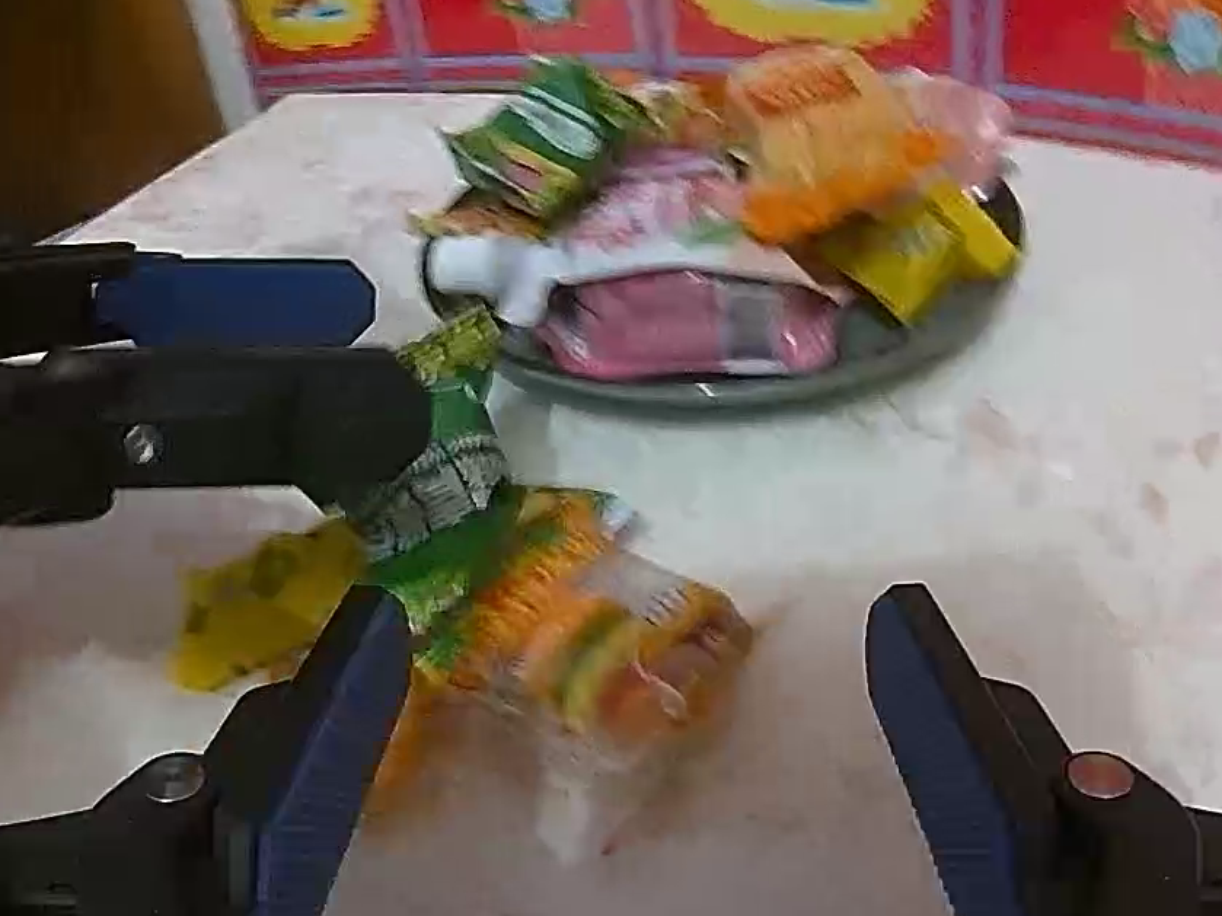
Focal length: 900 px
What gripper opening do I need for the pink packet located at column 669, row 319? 2.4 centimeters
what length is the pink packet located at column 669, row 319 6.8 centimeters
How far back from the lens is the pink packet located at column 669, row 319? 19.8 centimeters
